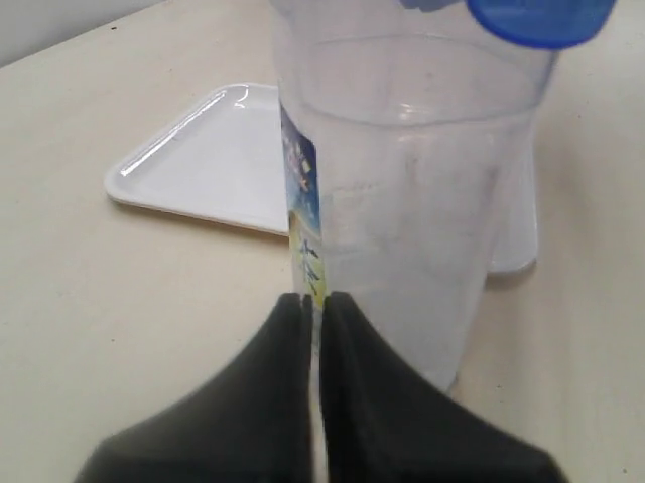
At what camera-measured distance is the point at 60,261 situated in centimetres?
26.7

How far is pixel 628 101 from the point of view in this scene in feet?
1.421

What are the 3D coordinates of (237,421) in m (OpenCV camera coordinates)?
(-0.011, 0.026, 0.064)

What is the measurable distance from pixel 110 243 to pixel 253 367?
0.729 feet

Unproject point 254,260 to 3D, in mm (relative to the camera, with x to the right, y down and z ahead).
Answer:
(-36, 22, 266)

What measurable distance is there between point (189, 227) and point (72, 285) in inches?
2.67

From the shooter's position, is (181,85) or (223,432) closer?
(223,432)

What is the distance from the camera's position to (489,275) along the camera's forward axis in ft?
0.840

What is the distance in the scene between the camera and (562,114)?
0.413 meters

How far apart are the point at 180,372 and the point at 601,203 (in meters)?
0.262

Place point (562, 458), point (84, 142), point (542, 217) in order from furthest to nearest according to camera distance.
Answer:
1. point (84, 142)
2. point (542, 217)
3. point (562, 458)

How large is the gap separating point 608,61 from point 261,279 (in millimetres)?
456

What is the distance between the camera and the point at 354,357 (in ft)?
0.279

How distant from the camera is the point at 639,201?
1.015 feet

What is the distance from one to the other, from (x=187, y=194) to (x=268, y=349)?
0.779ft

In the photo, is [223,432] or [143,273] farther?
[143,273]

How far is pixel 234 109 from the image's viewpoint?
41.9 centimetres

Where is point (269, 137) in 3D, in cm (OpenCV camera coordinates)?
(-3.9, -6.2, 37.9)

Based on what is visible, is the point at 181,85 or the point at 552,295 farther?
the point at 181,85

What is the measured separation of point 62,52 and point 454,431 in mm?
596

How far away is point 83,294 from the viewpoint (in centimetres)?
24.6

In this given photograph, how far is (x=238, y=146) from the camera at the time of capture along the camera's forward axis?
14.42 inches

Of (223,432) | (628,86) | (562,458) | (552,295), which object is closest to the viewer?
(223,432)
